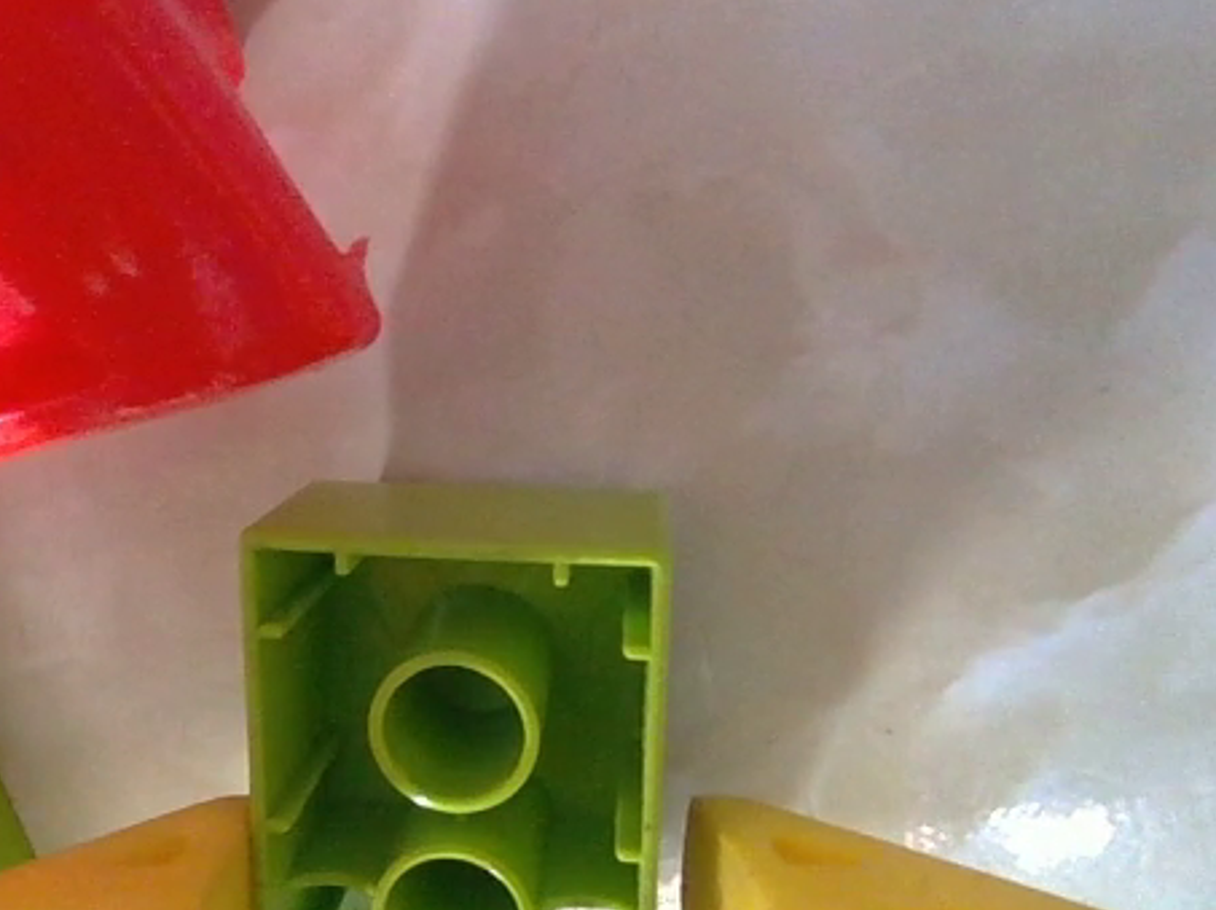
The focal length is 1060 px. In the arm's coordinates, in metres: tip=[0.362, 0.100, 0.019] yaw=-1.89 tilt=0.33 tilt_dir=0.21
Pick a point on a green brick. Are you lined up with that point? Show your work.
Green brick: pixel (460, 640)
Spot straight below the gripper: (482, 850)
Offset right in the image ≈ -0.001 m
Offset up in the image ≈ 0.021 m
Image right, in the arm's axes = (cos(yaw), sin(yaw)) = (cos(-1.89), sin(-1.89)) = (-0.314, -0.949)
Image up, in the arm's axes = (-sin(yaw), cos(yaw)) = (0.949, -0.314)
Move = offset right × image right + offset up × image up = -0.001 × (-0.314, -0.949) + 0.021 × (0.949, -0.314) = (0.020, -0.006) m
Target = tip + move = (0.362, 0.100) + (0.020, -0.006) = (0.382, 0.094) m
Distance to move = √(0.020² + (-0.006)²) = 0.021 m
Lined up (within 0.02 m)? 0.021 ≥ 0.02, so no
